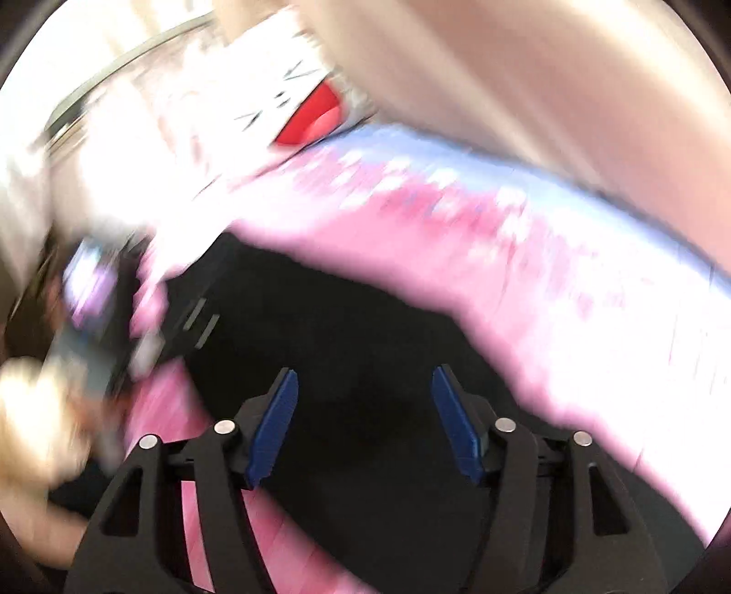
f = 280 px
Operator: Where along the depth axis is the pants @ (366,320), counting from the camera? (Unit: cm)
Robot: 25.3 cm.
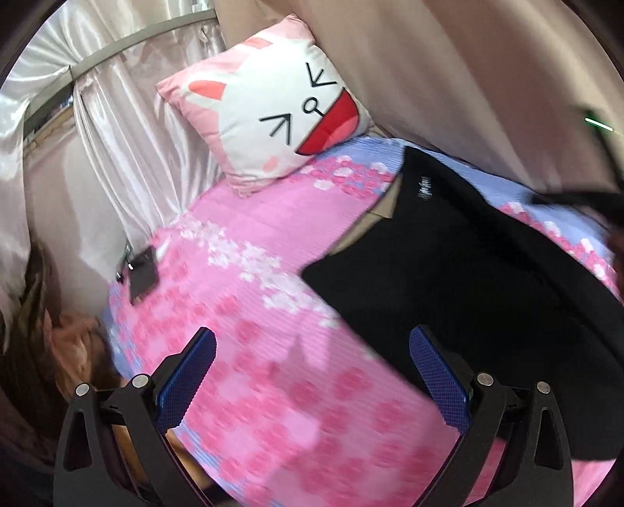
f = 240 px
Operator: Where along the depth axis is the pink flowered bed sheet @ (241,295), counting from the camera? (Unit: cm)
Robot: 32.7 cm.
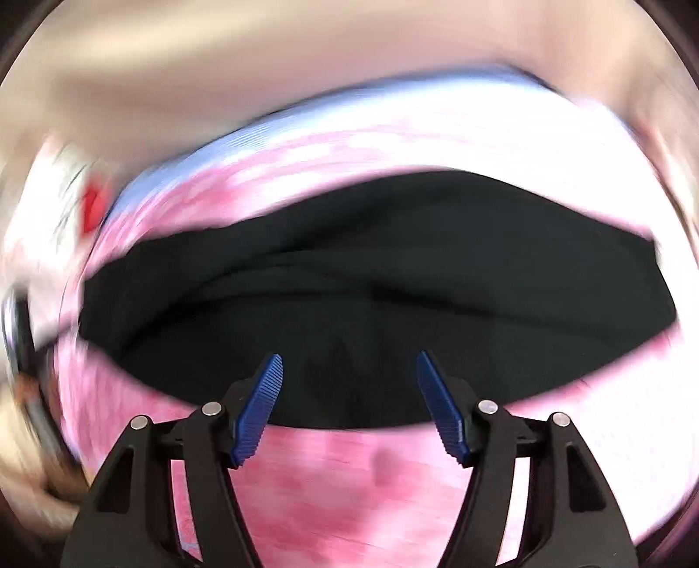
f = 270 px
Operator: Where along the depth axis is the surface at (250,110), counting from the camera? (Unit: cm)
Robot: 33.7 cm.
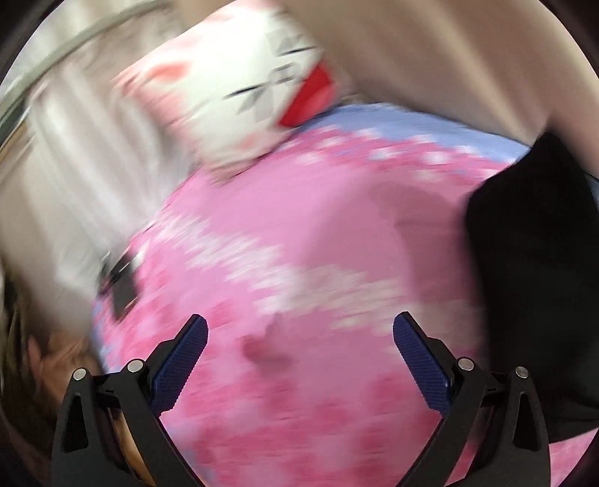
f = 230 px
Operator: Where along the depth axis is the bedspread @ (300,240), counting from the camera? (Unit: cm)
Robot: 28.0 cm.
